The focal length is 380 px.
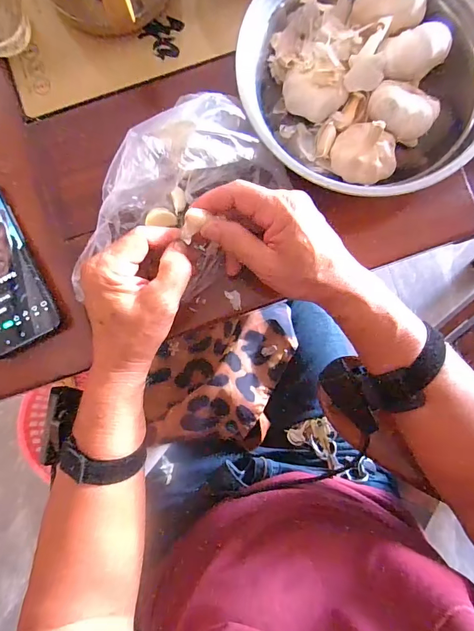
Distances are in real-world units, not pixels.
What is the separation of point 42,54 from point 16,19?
0.106 ft

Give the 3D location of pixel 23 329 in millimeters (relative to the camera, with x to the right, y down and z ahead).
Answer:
(-204, 13, 359)

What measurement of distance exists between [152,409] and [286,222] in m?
0.393

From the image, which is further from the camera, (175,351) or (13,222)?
(175,351)

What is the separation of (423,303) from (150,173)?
3.260 feet

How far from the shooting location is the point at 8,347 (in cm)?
35.9

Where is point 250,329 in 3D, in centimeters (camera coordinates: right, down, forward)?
(1.9, 1.9, 50.9)

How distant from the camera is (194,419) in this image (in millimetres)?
505

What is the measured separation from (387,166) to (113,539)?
0.408 metres

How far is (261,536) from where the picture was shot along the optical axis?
0.372 metres

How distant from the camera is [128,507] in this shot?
33.3 centimetres

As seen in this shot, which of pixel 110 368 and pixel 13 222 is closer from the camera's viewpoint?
pixel 110 368

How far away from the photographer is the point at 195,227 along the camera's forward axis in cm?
31.1

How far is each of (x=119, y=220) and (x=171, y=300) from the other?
10.3 cm

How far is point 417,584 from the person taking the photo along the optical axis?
266 millimetres

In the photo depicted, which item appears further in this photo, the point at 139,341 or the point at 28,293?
the point at 28,293

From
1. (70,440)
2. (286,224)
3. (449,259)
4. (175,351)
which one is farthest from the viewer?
(449,259)

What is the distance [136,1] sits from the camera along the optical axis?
371 millimetres

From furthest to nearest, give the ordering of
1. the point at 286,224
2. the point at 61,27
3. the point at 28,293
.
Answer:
the point at 61,27, the point at 28,293, the point at 286,224

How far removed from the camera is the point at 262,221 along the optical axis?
0.297 m

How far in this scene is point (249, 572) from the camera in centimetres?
34.2

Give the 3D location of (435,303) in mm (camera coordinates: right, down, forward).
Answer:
(573, -34, 1085)

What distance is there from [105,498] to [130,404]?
80 millimetres
